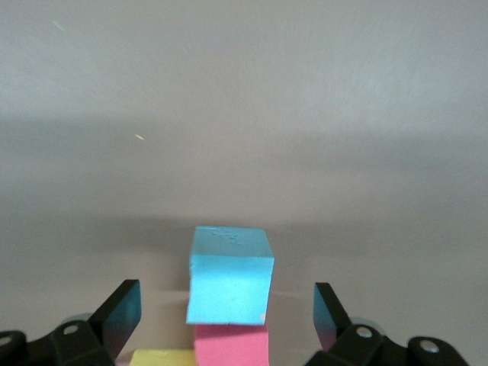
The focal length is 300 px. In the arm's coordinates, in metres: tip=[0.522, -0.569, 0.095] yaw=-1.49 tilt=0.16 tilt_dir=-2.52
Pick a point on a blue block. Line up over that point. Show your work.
Blue block: pixel (231, 259)
Spot straight below the gripper: (226, 259)
Error right in the image ≈ 0.004 m
Error up in the image ≈ 0.000 m
Image right, in the arm's axes = (cos(yaw), sin(yaw)) = (cos(-1.49), sin(-1.49)) = (0.081, -0.997)
Image up, in the arm's axes = (-sin(yaw), cos(yaw)) = (0.997, 0.081)
Move = error right × image right + error up × image up = 0.004 × (0.081, -0.997) + 0.000 × (0.997, 0.081) = (0.000, -0.004) m
Goal = tip + move = (0.522, -0.569) + (0.000, -0.004) = (0.522, -0.573) m
Length of the move = √(0.000² + (-0.004)²) = 0.004 m
Lined up to begin with (within 0.02 m)? 0.004 < 0.02, so yes
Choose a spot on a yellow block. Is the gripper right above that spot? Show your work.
Yellow block: pixel (168, 354)
Spot straight below the gripper: (226, 259)
Error right in the image ≈ -0.061 m
Error up in the image ≈ -0.129 m
Image right, in the arm's axes = (cos(yaw), sin(yaw)) = (cos(-1.49), sin(-1.49)) = (0.081, -0.997)
Image up, in the arm's axes = (-sin(yaw), cos(yaw)) = (0.997, 0.081)
Move = error right × image right + error up × image up = -0.061 × (0.081, -0.997) + (-0.129) × (0.997, 0.081) = (-0.134, 0.050) m
Goal = tip + move = (0.522, -0.569) + (-0.134, 0.050) = (0.388, -0.519) m
Length of the move = √((-0.134)² + 0.050²) = 0.143 m
Lined up (within 0.02 m)? 0.143 ≥ 0.02, so no
